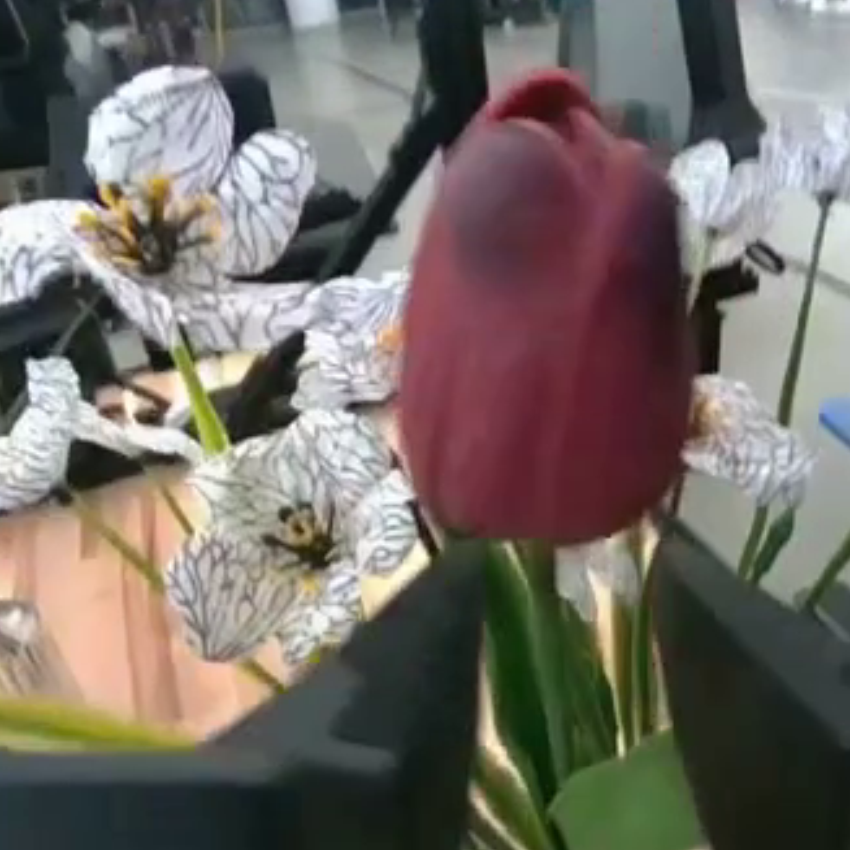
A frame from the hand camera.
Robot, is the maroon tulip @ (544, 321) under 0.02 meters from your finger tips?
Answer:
no
